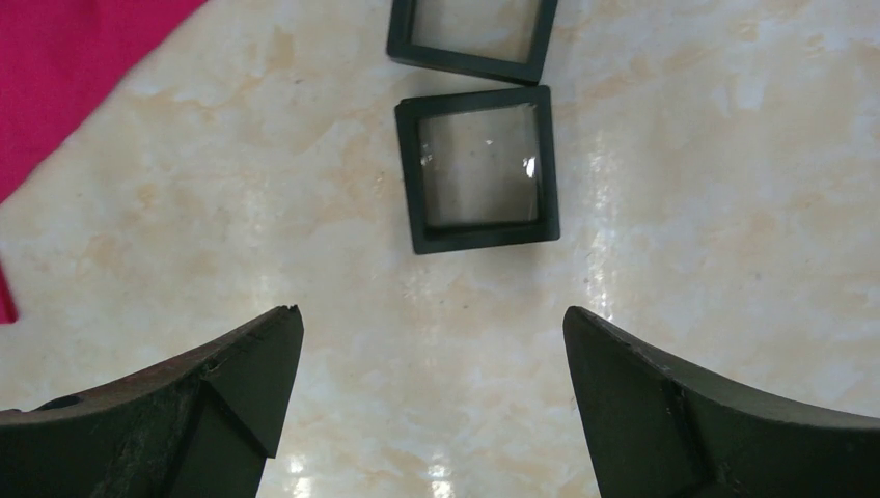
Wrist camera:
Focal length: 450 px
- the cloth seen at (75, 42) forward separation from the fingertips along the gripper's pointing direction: 14.9 centimeters
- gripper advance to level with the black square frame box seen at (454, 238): 6.3 centimeters
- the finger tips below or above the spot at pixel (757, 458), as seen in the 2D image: above
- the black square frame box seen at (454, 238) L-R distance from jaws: 1.1 centimeters to the right
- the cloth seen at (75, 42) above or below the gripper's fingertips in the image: above
